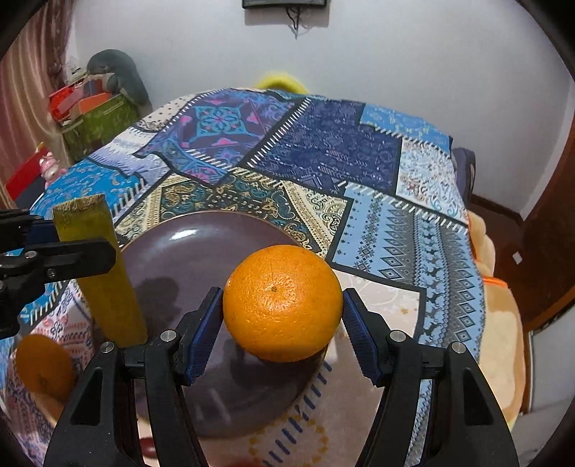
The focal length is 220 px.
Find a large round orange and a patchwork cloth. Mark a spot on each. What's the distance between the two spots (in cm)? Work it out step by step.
Large round orange: at (282, 297), depth ≈ 9.6 cm
Patchwork cloth: at (358, 180), depth ≈ 27.9 cm
Gap across the image ≈ 14.6 cm
Depth gap = 27.9 - 9.6 = 18.3 cm
Straight-line distance = √(gap across the image² + depth gap²) = √(14.6² + 18.3²) = 23.4 cm
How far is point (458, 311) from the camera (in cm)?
14.9
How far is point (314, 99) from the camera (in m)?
0.407
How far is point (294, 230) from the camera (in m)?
0.230
